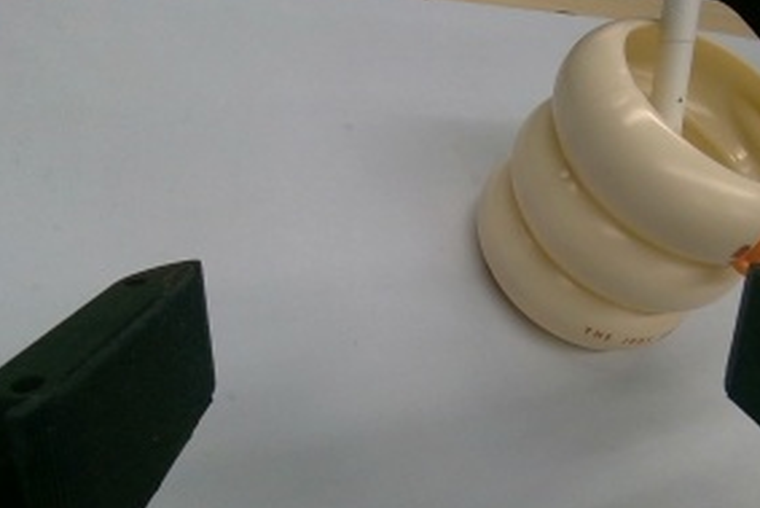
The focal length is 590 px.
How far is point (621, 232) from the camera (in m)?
0.192
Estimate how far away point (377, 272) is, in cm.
23.0
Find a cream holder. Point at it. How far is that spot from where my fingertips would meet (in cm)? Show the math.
Where the fingertips would meet: pixel (484, 292), depth ~ 11.2 cm
Cream holder: pixel (632, 208), depth ~ 18.2 cm
Ahead = object depth - fingertip depth = 18.2 - 11.2 = 7.0 cm
Right of the fingertips ~ 5.3 cm
Down from the fingertips ~ -2.5 cm
Straight-line distance = sqrt(ahead**2 + right**2 + down**2) = sqrt(7.0**2 + 5.3**2 + (-2.5)**2) = 9.1 cm
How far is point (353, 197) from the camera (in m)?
0.246
